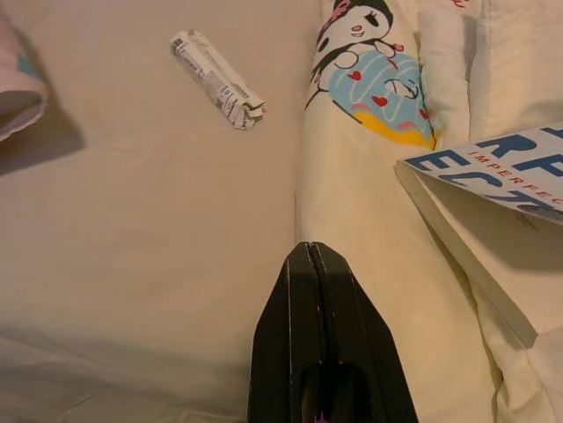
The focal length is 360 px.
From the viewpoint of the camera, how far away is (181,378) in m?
0.254

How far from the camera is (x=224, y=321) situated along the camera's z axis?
25.0cm

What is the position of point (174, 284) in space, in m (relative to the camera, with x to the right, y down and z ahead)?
(-0.081, 0.058, 0.259)

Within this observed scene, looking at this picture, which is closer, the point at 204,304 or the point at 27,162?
the point at 204,304

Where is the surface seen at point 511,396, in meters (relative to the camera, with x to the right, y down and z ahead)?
(0.123, 0.104, 0.192)

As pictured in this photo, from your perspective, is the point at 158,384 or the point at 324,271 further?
the point at 158,384

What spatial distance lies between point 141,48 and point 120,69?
0.149 feet

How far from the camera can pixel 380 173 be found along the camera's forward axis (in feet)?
0.897

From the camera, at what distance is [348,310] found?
0.242 feet

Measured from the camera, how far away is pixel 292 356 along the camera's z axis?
6.6 centimetres

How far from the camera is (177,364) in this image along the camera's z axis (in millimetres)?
250

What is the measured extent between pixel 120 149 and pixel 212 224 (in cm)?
11.4

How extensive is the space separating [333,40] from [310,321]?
0.349 meters

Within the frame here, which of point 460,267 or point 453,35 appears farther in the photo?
point 453,35

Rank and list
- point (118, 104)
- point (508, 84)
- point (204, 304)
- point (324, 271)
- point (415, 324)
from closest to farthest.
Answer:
point (324, 271), point (415, 324), point (204, 304), point (508, 84), point (118, 104)

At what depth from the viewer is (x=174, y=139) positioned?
12.85 inches

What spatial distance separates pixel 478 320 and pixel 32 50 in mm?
475

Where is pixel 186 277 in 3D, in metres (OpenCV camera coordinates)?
(-0.073, 0.053, 0.262)

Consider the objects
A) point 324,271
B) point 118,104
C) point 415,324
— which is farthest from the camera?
point 118,104

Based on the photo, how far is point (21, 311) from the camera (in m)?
0.249

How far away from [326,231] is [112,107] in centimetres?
25.0

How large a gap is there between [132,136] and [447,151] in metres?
0.271

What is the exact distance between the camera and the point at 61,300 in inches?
9.82
